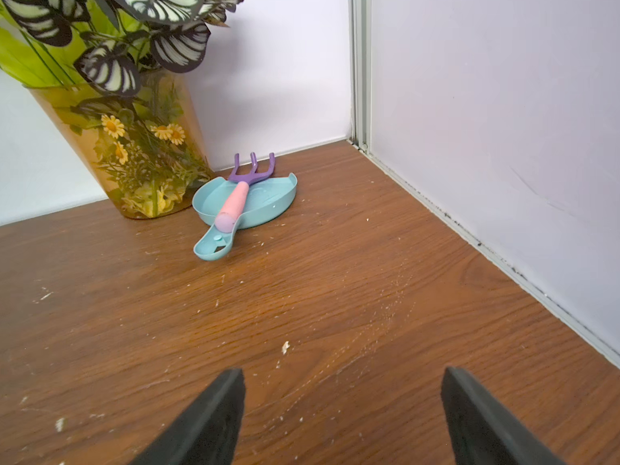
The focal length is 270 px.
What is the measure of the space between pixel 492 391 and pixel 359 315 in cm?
11.5

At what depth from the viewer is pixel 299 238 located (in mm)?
356

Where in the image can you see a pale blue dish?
[267,198]

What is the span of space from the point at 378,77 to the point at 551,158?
1.103ft

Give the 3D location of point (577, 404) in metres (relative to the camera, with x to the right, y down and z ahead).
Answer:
(0.188, 0.113, 0.174)

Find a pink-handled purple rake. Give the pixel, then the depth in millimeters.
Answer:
(240, 198), 386 millimeters

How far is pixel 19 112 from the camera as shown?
43.7 cm

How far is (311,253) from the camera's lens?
0.33 m

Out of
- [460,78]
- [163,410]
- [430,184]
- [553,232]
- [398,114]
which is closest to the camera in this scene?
[163,410]

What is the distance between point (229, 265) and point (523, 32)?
1.232ft

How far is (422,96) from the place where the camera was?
39.3 cm

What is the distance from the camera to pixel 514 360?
203mm

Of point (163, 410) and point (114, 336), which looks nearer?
point (163, 410)

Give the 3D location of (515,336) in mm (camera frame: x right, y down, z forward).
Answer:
(176, 83, 217)

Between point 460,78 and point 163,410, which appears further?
point 460,78

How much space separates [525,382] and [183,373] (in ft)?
0.89

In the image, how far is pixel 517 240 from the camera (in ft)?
0.96

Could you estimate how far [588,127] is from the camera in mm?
203

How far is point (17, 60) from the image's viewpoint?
0.30 metres
